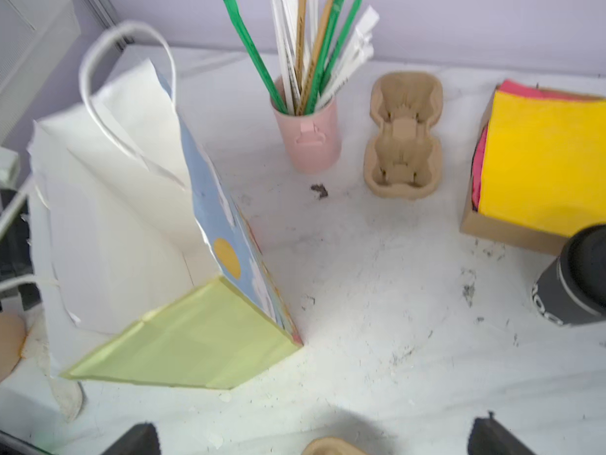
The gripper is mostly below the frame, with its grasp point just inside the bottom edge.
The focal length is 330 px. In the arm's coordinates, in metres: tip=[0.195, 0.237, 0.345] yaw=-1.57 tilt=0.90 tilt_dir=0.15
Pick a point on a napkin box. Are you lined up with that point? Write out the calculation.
Napkin box: at (503, 229)
Spot straight below the gripper: (359, 413)
Gap right in the image ≈ 0.197 m
Gap up in the image ≈ 0.201 m
Image right, in the arm's axes = (cos(yaw), sin(yaw)) = (cos(-1.57), sin(-1.57)) = (0.001, -1.000)
Image up, in the arm's axes = (-sin(yaw), cos(yaw)) = (1.000, 0.001)
Move = gap right × image right + gap up × image up = 0.197 × (0.001, -1.000) + 0.201 × (1.000, 0.001) = (0.201, -0.197) m
Goal = tip + move = (0.195, 0.237) + (0.201, -0.197) = (0.396, 0.040) m
Length of the move = √(0.201² + (-0.197)²) = 0.281 m
Lined up (within 0.02 m)? 0.281 ≥ 0.02, so no
